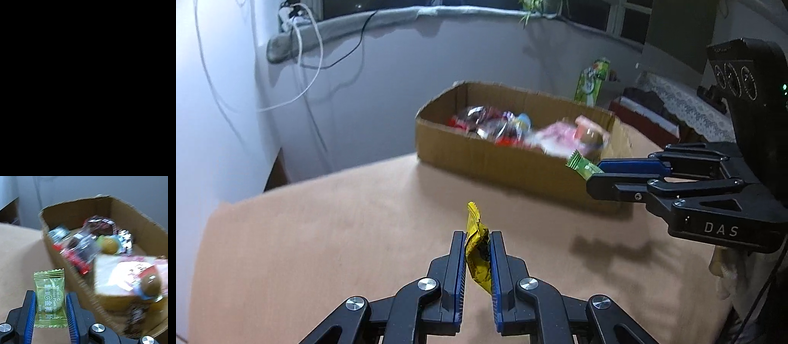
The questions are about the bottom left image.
1. If I'm looking through this camera, how far away is the green candy packet at (49, 299)? No need to be exact. Don't use digits.
twelve centimetres
2. If I'm looking through this camera, how far away is the spot at pixel (43, 244)? No need to be exact. Don't use digits.
thirty centimetres
3. Is the camera more than 90 centimetres away from the spot at pixel (120, 179)?
no
